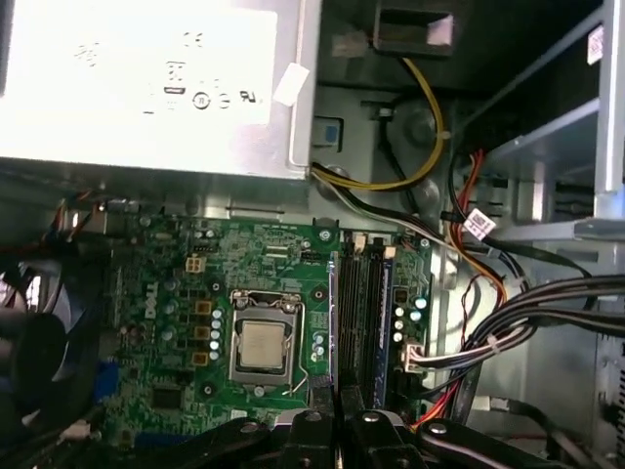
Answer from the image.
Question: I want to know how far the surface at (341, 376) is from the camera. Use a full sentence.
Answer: Relative to the camera, the surface at (341, 376) sits at a depth of 14.9 centimetres.

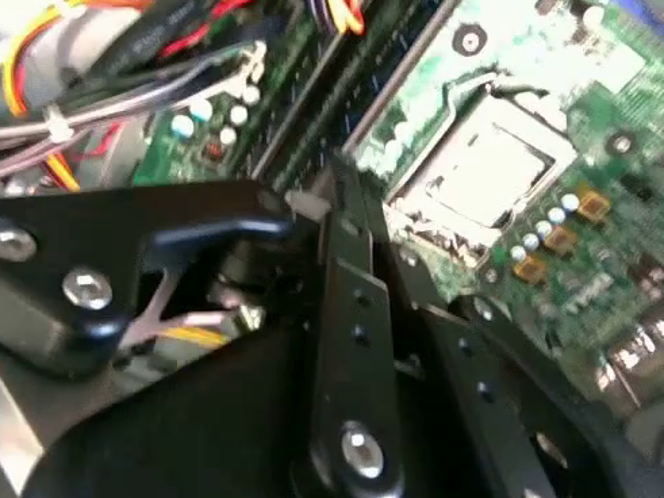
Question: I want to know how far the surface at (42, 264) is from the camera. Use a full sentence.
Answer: Relative to the camera, the surface at (42, 264) sits at a depth of 6.9 centimetres.

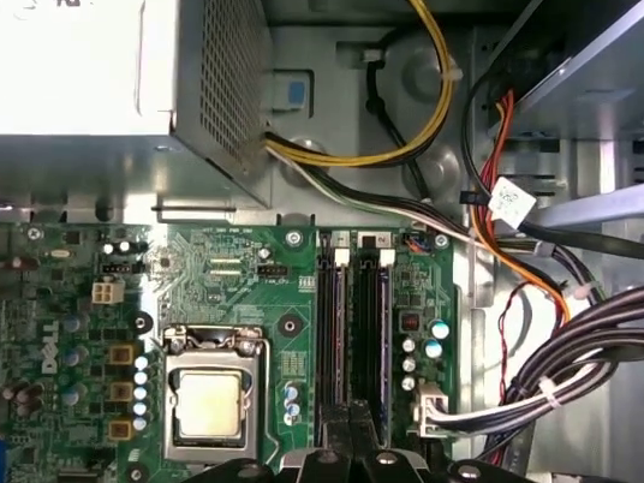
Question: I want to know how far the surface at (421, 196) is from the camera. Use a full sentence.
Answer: Relative to the camera, the surface at (421, 196) sits at a depth of 24.4 centimetres.

